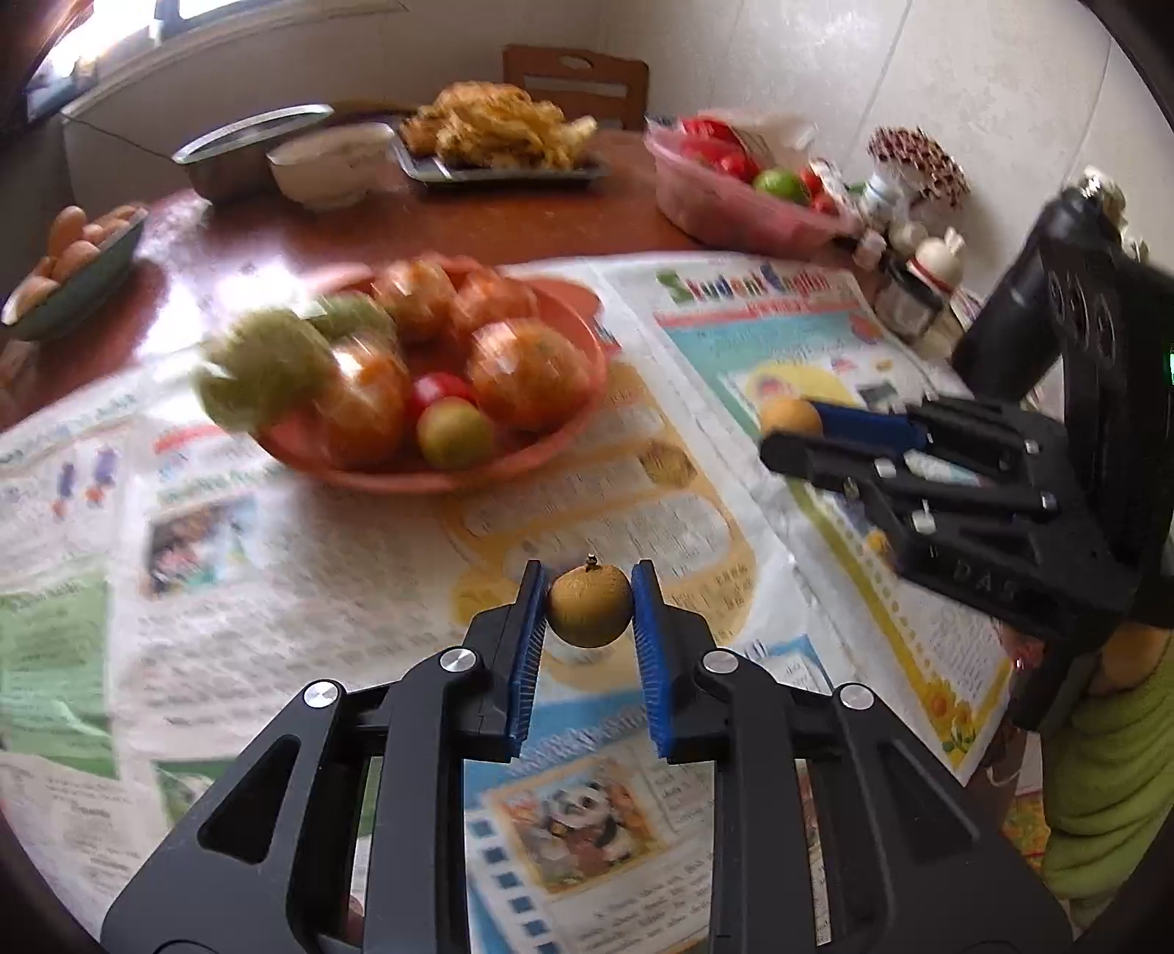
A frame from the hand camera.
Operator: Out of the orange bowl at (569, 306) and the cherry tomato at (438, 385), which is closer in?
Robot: The cherry tomato
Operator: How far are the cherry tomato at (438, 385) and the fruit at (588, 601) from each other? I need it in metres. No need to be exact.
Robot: 0.10 m
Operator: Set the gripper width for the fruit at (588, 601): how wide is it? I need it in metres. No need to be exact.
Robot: 0.02 m
